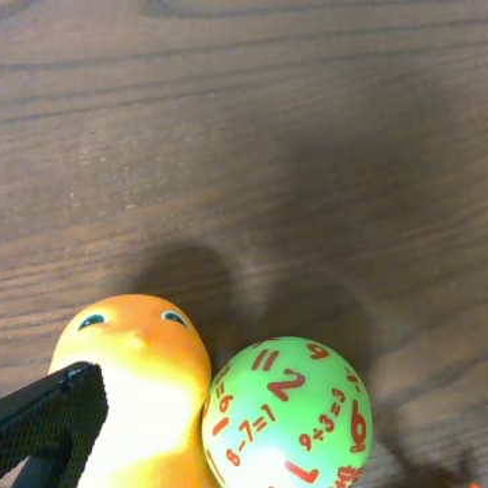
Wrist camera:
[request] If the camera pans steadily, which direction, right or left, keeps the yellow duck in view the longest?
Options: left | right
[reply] left
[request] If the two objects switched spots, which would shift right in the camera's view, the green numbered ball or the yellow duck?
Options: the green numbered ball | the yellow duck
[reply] the yellow duck
